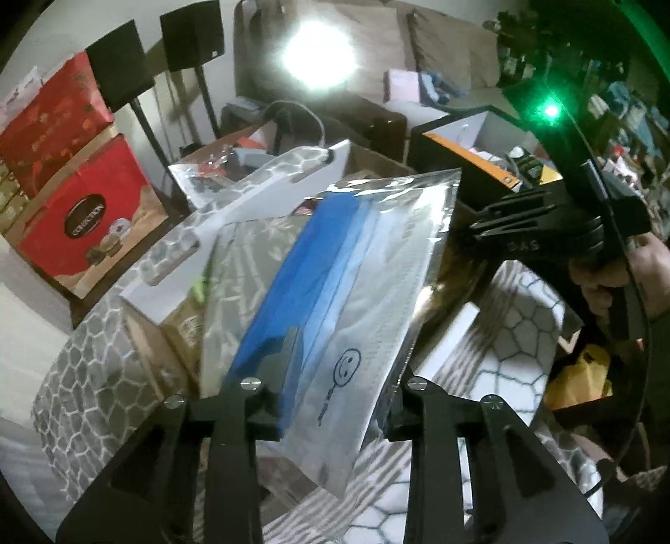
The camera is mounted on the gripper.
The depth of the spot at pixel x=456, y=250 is 16.8 centimetres.
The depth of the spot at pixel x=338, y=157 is 23.6 centimetres.
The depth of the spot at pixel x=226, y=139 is 62.9 centimetres.
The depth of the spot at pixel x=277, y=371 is 8.7 centimetres.
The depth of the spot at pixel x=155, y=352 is 14.7 centimetres.
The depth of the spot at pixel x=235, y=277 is 16.3 centimetres.
